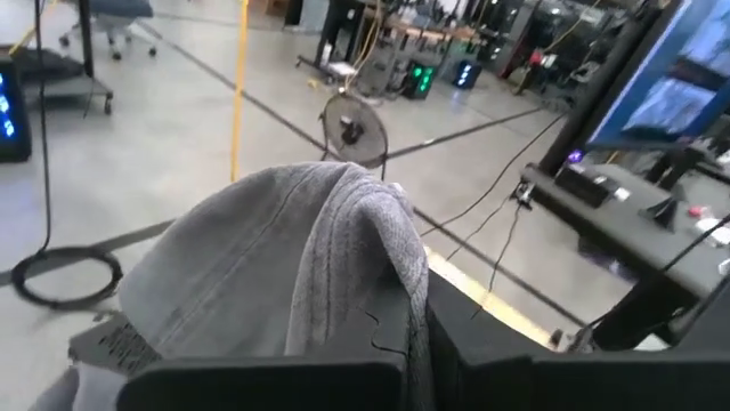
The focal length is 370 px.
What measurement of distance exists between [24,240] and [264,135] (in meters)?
1.654

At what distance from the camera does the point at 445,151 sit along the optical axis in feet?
12.595

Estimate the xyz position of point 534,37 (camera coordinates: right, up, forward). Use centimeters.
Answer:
(252.2, 260.9, 554.8)

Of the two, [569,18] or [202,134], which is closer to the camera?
[202,134]

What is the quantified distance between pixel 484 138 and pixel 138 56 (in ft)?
12.492

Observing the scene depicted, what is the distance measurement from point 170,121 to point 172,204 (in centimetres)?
95.9

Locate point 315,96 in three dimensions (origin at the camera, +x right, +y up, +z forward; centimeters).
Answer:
(-55.5, 119.2, 389.7)

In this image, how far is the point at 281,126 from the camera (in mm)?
3077

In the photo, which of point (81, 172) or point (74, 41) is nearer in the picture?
point (81, 172)

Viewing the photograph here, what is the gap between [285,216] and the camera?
13.0cm

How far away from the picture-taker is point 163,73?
3.155 meters

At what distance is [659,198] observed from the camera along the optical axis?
1011mm

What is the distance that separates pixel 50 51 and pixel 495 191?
343.6 cm

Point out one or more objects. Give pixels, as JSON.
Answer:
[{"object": "grey hat", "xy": [285, 274]}]

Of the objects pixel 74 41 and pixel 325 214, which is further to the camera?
pixel 74 41

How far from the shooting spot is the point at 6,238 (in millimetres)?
1438

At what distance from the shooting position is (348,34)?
460.7cm

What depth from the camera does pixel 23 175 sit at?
1730 millimetres
